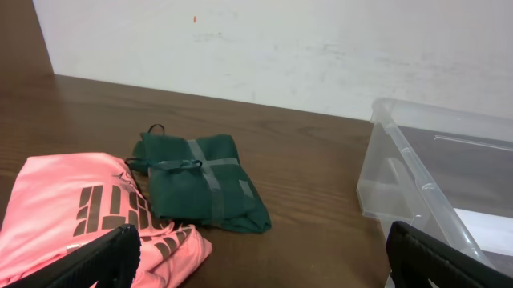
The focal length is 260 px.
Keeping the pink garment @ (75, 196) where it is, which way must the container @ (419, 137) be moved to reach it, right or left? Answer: left
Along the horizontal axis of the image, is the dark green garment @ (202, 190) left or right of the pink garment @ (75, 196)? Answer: right
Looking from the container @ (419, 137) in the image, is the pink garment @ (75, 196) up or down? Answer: down
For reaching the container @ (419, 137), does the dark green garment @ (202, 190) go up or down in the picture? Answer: up
